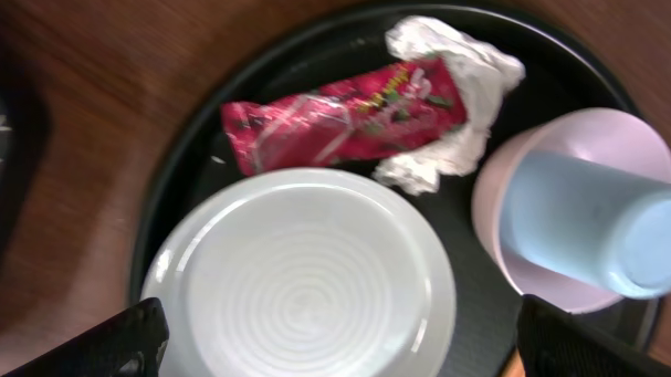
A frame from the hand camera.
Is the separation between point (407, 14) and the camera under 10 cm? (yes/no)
no

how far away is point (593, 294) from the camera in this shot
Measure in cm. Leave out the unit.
21.4

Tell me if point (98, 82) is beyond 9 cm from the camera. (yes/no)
yes

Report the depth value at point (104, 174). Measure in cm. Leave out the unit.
20.7

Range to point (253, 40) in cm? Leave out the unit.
20.9

